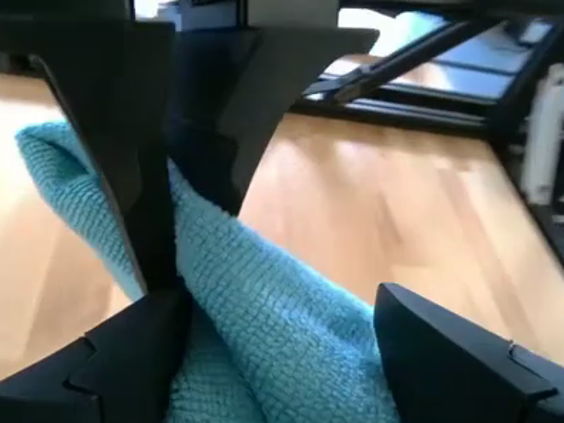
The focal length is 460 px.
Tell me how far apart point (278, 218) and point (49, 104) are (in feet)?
0.760

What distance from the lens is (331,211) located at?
1.329 ft

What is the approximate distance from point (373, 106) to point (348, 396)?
426mm

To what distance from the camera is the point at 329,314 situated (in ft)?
0.349

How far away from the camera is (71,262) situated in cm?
30.8

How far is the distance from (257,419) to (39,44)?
7.9cm

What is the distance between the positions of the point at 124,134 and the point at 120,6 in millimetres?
22

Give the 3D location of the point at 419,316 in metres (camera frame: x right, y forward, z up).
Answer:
(0.025, 0.085, -0.019)

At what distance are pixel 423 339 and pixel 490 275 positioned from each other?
355 millimetres

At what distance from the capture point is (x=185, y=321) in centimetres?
9.8

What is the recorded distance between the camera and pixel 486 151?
52.1cm

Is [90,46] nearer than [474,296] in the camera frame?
Yes

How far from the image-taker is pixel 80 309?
28.8 centimetres

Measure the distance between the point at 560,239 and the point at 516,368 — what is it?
1.442ft

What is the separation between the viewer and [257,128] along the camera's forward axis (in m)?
0.092

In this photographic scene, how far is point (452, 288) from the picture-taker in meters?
0.383

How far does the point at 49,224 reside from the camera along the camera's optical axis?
12.73 inches

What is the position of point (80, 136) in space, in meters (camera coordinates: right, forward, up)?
(-0.038, 0.083, 0.014)

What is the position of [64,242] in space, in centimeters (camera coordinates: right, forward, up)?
(-15.6, 31.7, -2.2)

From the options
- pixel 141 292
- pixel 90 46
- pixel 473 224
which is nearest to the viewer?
pixel 90 46

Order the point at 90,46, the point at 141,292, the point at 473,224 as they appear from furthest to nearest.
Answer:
the point at 473,224, the point at 141,292, the point at 90,46

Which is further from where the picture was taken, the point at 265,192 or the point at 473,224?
the point at 473,224
